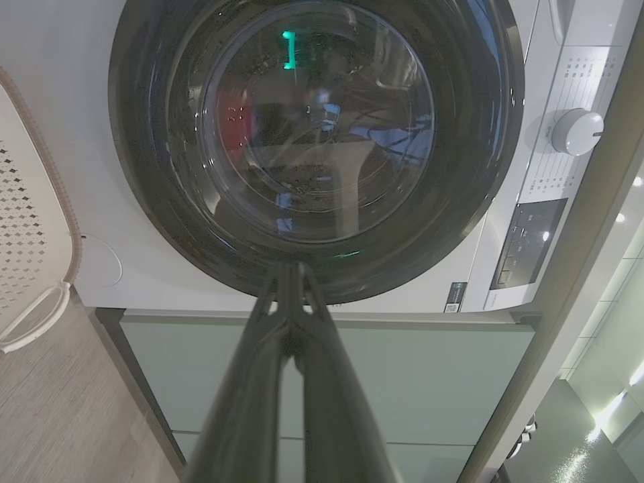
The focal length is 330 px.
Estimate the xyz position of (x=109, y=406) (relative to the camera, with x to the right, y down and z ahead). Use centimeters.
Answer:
(-49.3, 38.4, 72.7)

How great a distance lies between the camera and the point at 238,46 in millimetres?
373

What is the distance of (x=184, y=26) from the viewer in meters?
0.33

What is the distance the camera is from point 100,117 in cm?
40.3

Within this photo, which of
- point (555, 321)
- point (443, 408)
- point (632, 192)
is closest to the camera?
point (632, 192)

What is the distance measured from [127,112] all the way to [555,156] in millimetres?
548

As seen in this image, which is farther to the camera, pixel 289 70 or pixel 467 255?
pixel 467 255

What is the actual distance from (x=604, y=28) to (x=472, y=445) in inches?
33.26

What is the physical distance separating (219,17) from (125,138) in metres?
0.18

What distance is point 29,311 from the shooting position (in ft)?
1.21

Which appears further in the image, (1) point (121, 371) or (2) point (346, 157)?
(1) point (121, 371)

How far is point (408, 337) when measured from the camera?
0.61 m

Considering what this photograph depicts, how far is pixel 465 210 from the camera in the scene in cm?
44.4

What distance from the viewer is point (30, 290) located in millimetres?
392

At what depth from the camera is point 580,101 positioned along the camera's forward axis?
41.0cm

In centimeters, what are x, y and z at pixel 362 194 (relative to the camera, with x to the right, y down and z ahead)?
(5.6, -6.6, 46.9)

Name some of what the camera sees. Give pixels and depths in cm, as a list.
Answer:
- door (474,135): 40.0 cm

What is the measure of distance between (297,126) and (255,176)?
9.3 centimetres
